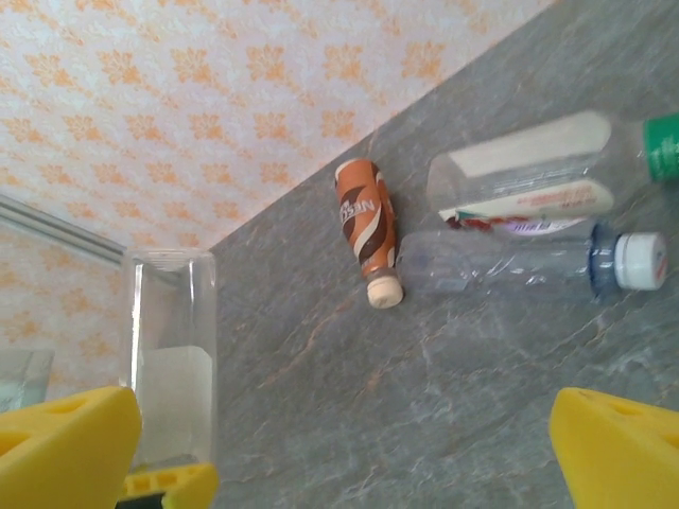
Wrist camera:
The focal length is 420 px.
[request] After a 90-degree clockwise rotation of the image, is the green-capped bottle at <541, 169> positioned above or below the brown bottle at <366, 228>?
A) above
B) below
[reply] B
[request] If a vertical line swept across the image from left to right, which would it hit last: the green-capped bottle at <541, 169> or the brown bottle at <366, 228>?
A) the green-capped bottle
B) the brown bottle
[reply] A
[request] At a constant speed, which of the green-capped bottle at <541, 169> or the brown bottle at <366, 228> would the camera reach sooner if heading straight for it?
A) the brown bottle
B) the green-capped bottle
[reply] B
